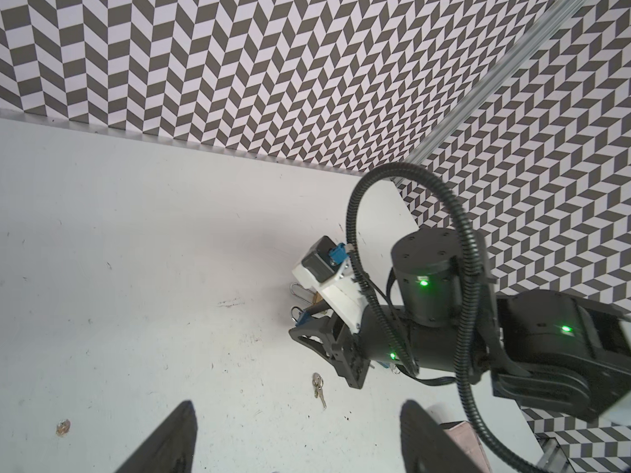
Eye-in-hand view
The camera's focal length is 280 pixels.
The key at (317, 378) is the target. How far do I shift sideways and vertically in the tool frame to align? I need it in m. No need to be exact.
right 0.04 m, down 0.24 m

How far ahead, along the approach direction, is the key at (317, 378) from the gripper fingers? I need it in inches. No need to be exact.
9 in

